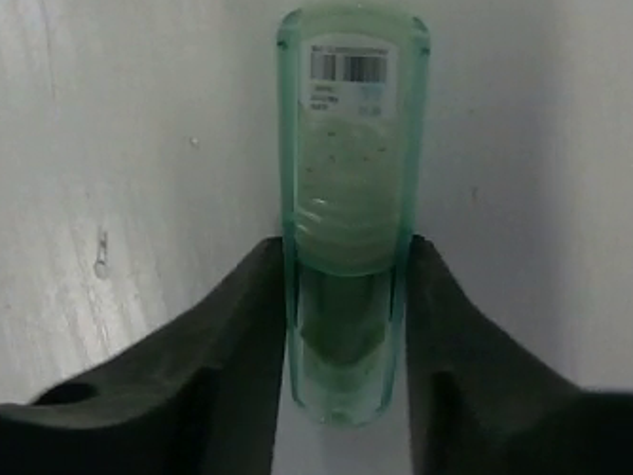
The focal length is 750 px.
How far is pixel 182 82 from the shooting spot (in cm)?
14.0

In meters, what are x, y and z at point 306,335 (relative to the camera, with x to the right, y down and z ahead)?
(-0.002, 0.019, 0.150)

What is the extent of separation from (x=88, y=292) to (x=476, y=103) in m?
0.088

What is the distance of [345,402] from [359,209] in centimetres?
4.2

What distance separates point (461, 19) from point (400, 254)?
46mm

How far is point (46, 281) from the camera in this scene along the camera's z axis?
0.159 meters

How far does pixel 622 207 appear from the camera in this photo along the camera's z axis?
141 mm

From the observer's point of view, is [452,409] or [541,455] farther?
[452,409]

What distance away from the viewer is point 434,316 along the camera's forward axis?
0.102 metres

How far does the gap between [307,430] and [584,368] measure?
2.38 inches

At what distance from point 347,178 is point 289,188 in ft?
0.046

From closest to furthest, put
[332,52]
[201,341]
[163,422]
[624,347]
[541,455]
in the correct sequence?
[541,455] < [163,422] < [201,341] < [332,52] < [624,347]

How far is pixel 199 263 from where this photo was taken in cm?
15.4

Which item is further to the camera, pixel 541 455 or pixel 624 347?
pixel 624 347

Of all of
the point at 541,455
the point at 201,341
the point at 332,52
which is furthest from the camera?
the point at 332,52

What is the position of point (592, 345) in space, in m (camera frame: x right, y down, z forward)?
(0.057, 0.022, 0.153)

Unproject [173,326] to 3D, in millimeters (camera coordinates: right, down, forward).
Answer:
(-19, 11, 101)

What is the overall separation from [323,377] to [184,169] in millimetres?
49

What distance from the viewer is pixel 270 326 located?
12.0 cm

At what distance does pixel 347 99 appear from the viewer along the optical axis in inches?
5.11

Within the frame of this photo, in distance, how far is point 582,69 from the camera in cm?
13.2

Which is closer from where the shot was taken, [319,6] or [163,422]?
[163,422]

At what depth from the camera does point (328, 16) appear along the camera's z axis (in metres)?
0.130
